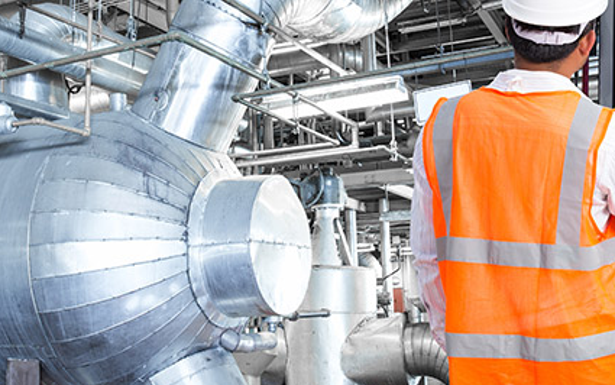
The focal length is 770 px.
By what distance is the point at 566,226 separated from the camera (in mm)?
1696

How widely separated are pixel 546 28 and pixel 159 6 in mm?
8502

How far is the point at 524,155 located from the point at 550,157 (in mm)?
57

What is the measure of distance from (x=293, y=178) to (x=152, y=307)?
9015 millimetres

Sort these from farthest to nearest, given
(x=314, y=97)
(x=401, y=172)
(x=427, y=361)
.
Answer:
(x=401, y=172), (x=427, y=361), (x=314, y=97)

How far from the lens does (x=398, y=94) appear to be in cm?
652

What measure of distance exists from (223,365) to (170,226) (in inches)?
37.4

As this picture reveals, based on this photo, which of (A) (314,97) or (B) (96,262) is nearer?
(B) (96,262)

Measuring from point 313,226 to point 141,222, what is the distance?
8842 millimetres

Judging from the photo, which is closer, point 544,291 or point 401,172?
point 544,291

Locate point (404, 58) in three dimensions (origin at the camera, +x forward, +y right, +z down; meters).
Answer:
(12.36, 1.58, -2.18)

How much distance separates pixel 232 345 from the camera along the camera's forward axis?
4666mm

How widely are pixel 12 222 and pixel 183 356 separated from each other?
4.00ft

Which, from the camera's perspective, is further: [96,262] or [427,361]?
[427,361]

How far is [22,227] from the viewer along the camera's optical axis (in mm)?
4236

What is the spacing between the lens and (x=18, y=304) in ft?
13.8

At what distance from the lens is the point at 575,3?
1.84 meters

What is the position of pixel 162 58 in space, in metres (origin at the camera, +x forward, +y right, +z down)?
(4.82, -0.91, -0.85)

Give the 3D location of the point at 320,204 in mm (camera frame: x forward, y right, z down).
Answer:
(11561, 197, 179)

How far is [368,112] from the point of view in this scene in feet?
37.1

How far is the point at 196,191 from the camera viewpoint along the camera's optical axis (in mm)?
4458

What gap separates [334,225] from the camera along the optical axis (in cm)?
1199

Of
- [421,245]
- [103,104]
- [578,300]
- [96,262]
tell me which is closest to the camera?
[578,300]
